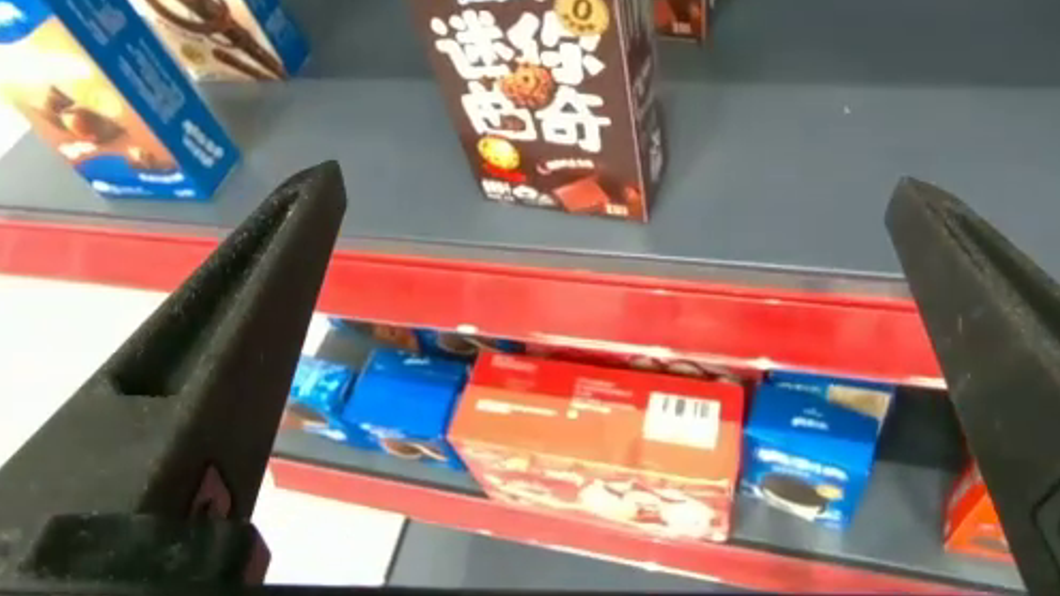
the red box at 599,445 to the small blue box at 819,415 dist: 18 cm
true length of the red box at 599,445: 24 cm
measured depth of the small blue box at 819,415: 56 cm
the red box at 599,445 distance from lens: 56 cm
